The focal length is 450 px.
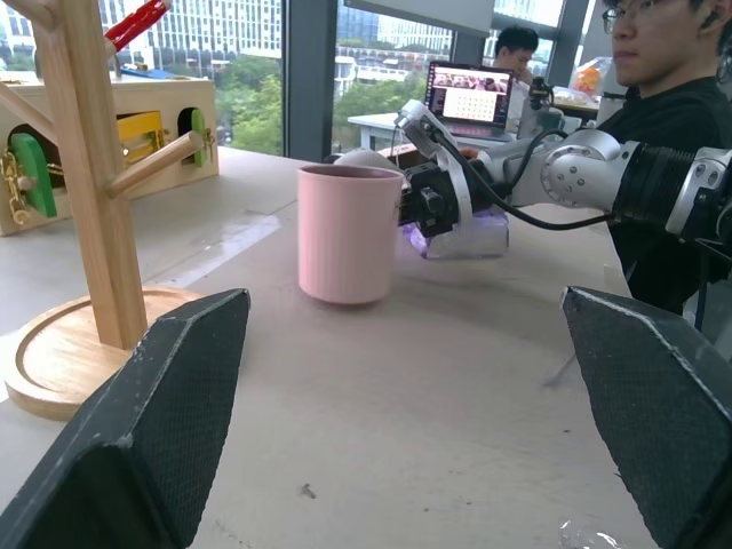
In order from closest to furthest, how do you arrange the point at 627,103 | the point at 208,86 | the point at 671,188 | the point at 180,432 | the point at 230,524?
the point at 180,432 → the point at 230,524 → the point at 671,188 → the point at 208,86 → the point at 627,103

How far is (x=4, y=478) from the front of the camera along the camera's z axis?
0.191 metres

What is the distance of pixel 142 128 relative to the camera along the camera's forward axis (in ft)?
1.570

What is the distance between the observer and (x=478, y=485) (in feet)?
0.695

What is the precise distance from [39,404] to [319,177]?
0.664 feet

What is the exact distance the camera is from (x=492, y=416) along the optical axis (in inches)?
9.94

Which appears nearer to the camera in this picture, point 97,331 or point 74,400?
point 74,400

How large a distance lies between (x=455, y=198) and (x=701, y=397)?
1.051 feet

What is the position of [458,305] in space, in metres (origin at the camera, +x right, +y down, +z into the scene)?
(0.072, 0.025, 0.362)

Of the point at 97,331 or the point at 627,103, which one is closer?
the point at 97,331

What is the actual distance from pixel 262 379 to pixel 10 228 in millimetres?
312

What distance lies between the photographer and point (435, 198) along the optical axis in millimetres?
365

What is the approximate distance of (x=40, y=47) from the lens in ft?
0.626

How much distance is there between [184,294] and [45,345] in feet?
0.291

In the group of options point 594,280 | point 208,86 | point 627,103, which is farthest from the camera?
point 627,103

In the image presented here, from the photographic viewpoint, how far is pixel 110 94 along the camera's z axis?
210 millimetres

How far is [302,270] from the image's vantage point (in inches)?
13.64

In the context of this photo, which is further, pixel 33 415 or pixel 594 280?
pixel 594 280

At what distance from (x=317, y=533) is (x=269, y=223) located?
364 mm

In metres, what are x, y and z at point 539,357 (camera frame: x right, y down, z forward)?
(0.116, 0.057, 0.306)

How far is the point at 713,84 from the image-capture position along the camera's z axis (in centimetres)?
78.6

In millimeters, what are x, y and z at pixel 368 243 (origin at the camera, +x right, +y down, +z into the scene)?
(1, -22, 320)

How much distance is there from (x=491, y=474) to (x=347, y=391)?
89 millimetres
